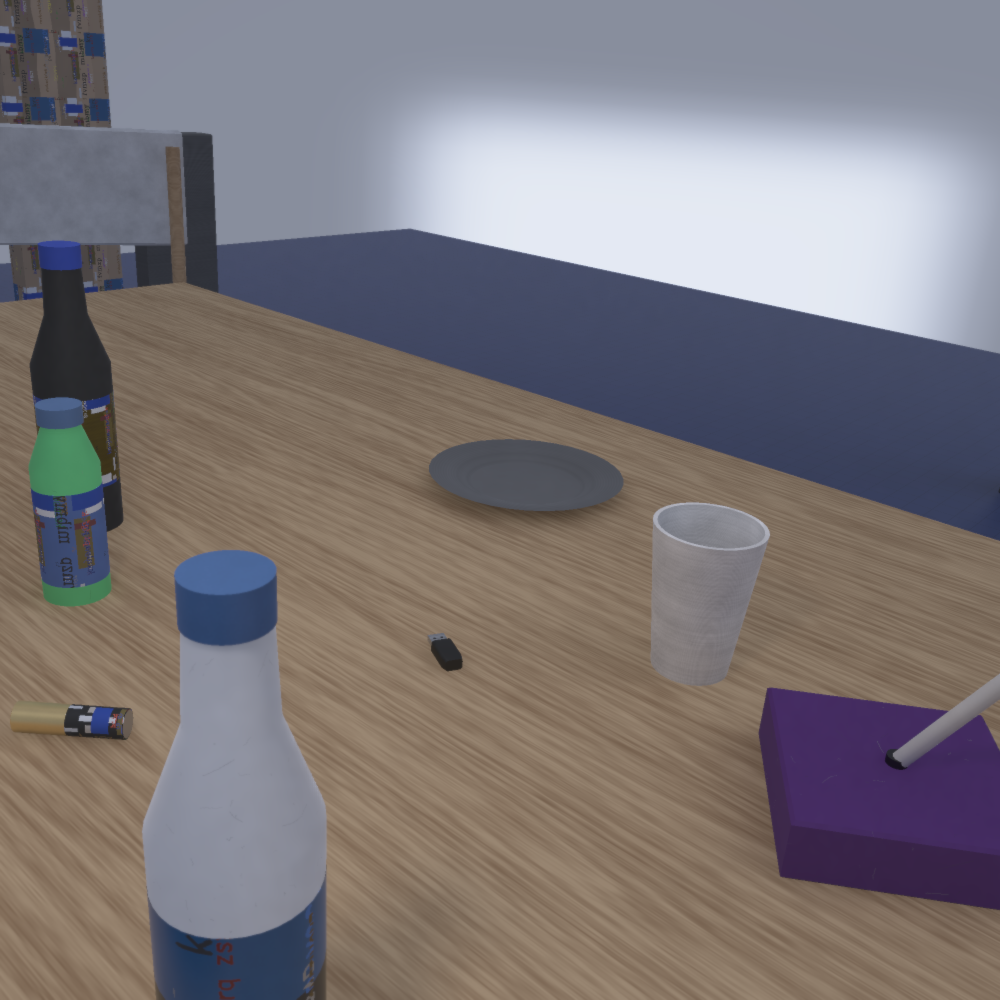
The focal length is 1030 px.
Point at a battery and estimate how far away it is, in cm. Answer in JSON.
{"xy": [71, 720], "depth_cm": 59.6}
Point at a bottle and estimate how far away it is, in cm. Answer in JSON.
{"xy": [68, 507], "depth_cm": 71.5}
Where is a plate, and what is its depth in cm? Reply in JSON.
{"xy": [526, 475], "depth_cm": 103.0}
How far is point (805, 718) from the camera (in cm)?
60.6
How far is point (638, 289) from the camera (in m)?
5.341
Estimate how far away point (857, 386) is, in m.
3.865
